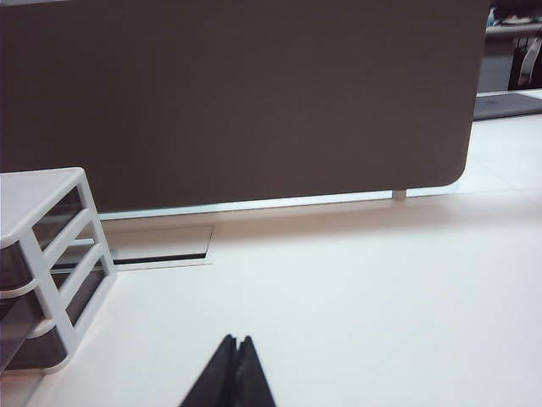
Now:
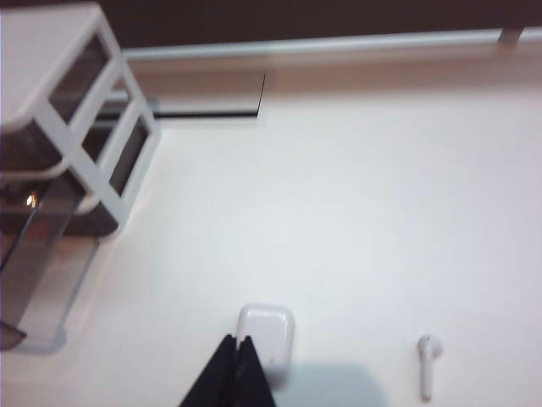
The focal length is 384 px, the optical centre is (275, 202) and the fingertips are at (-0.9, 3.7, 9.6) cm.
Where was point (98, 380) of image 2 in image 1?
out of view
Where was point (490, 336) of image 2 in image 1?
out of view
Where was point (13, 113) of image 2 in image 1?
[3, 235]
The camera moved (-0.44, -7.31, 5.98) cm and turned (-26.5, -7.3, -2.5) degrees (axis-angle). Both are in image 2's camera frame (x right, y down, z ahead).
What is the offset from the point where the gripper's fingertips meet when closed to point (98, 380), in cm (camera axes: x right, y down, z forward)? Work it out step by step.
Same point in image 1: out of view, so can't triangulate
Depth by eye ~ 30.1 cm
Right of the camera ~ -13.8 cm
Down from the camera ~ 13.8 cm
Offset = (right, down, depth) - fingertips = (-13.8, 13.8, 30.1) - (-0.9, 3.7, 9.6) = (-12.9, 10.1, 20.5) cm
Would closing now pinch that exact spot? no
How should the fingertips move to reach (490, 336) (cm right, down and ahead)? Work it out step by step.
Same point in image 1: out of view, so can't triangulate
Depth by eye ~ 28.7 cm
Right of the camera ~ 15.9 cm
Down from the camera ~ 9.9 cm
Offset = (right, down, depth) - fingertips = (15.9, 9.9, 28.7) - (-0.9, 3.7, 9.6) = (16.8, 6.2, 19.1) cm
Would closing now pinch that exact spot? no
